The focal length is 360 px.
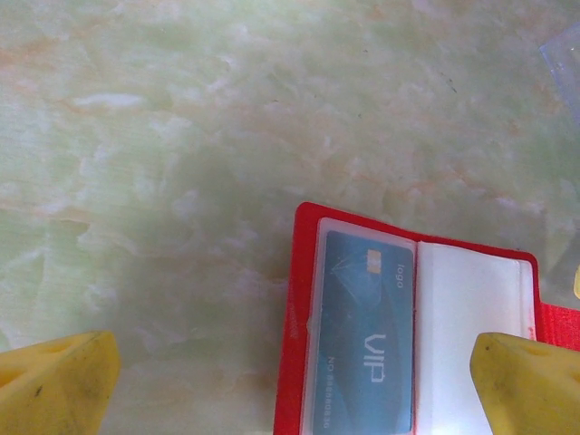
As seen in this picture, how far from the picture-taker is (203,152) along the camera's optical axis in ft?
0.577

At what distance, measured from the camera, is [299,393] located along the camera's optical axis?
5.58 inches

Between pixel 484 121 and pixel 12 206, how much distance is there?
0.269 meters

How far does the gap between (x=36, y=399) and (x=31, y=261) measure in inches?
3.82

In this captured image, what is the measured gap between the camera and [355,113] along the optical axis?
0.209 meters

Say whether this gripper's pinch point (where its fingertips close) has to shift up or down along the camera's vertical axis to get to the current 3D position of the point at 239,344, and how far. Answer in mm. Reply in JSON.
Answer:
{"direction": "down", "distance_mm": 27}

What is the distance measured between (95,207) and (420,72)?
20.9 centimetres

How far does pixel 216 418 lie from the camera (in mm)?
148

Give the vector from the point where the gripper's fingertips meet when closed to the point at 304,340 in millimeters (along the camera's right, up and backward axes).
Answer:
(5, -21, -52)

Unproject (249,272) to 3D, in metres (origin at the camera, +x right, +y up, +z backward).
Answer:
(-0.019, -0.026, -0.167)

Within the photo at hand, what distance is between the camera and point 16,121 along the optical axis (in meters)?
0.155

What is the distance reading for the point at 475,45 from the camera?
0.255m

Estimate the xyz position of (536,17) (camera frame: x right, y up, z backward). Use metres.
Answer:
(0.198, 0.161, -0.285)

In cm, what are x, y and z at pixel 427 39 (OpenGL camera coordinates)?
(9.4, 12.2, -24.2)

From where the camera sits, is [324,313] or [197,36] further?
[197,36]

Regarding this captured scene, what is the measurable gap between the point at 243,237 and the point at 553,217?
207mm

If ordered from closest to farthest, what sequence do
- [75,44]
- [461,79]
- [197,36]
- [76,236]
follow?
[76,236], [75,44], [197,36], [461,79]

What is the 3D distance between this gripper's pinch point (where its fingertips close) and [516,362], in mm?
52

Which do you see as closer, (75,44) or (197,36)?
(75,44)

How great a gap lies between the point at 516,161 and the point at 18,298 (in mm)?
285

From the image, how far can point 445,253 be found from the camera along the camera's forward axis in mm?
191

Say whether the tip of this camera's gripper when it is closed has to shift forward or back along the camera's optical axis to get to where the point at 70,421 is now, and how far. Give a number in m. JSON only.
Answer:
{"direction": "back", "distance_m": 0.019}

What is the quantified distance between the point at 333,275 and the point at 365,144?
0.085 m

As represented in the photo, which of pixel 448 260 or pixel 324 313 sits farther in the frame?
pixel 448 260

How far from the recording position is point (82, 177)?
6.17 inches

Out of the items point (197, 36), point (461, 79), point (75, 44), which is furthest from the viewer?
point (461, 79)

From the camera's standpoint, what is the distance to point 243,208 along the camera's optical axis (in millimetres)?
174
